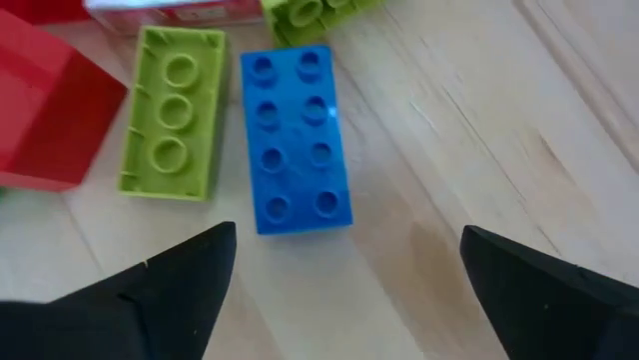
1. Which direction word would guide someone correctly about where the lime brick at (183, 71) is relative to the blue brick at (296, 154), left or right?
left
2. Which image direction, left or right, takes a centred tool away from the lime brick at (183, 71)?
right
